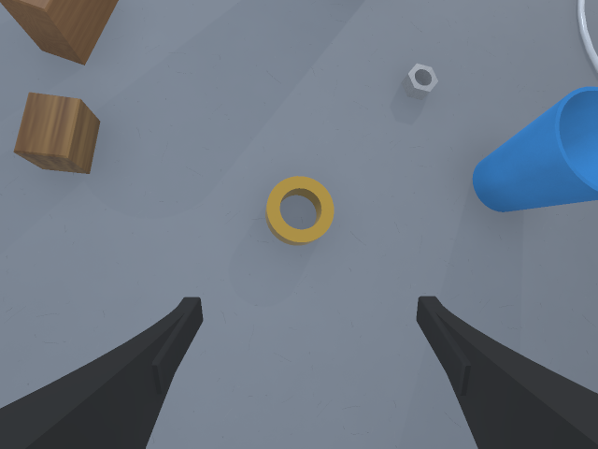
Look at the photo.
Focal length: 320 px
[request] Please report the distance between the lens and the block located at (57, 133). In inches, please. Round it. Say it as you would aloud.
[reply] Eight inches.
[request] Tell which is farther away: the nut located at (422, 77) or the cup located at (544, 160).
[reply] The nut.
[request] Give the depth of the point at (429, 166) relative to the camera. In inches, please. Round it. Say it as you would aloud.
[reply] Eleven inches.
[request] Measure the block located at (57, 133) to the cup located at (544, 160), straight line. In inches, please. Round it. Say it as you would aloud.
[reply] Thirteen inches.
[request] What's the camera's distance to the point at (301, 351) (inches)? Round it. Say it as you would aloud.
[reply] Nine inches.
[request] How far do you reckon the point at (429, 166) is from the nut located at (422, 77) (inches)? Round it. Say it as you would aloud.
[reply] Three inches.
